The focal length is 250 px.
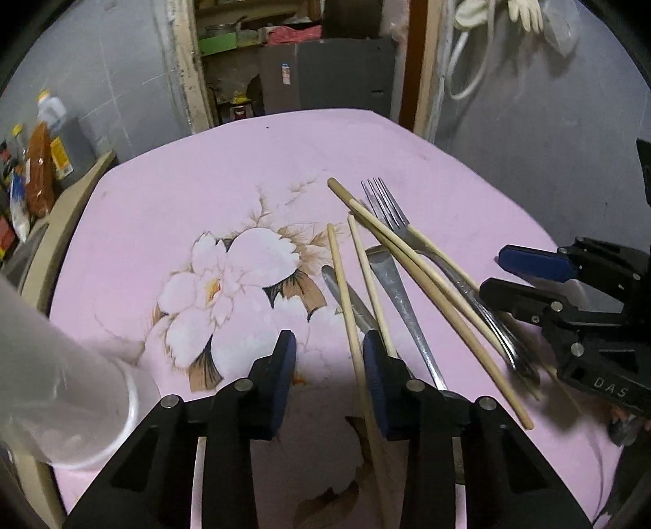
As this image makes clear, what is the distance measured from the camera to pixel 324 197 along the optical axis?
0.644 feet

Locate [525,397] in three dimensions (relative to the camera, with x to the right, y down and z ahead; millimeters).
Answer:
(118, 73, 99)

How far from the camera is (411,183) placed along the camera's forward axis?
209mm

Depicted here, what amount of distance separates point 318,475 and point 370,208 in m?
0.18

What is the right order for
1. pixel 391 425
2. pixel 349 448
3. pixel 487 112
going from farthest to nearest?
pixel 487 112 > pixel 349 448 > pixel 391 425

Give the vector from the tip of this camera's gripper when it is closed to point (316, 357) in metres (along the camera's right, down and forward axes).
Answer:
(-0.005, 0.007, -0.009)

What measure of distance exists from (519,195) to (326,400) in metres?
0.85

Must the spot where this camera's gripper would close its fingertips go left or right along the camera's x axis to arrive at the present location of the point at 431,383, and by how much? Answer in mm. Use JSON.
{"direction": "right", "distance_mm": 55}

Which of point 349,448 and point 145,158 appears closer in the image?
point 349,448

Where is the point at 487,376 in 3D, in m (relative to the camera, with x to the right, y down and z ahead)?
(0.091, 0.058, 0.112)

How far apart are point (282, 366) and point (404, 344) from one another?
2.69 inches

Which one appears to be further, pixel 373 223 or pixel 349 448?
pixel 373 223

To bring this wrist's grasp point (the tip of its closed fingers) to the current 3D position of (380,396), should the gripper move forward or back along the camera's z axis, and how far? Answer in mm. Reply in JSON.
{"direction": "back", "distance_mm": 50}

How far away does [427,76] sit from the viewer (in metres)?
0.57

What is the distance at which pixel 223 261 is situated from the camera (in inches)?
6.11

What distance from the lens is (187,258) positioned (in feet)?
0.52

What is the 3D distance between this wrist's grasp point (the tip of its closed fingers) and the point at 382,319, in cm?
3.3

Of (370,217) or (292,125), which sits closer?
(370,217)

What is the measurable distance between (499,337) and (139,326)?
229 mm

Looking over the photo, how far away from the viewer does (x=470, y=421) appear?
0.199 feet

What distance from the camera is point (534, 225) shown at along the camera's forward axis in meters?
0.18

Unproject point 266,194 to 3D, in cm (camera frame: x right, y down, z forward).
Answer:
(-5.1, -6.7, 19.7)

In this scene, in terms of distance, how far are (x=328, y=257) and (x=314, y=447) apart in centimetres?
11.3

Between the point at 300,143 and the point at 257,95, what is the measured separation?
133.7 cm

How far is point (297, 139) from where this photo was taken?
0.26 meters

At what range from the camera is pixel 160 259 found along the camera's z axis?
0.16 metres

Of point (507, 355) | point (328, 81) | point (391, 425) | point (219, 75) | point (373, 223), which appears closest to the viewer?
point (391, 425)
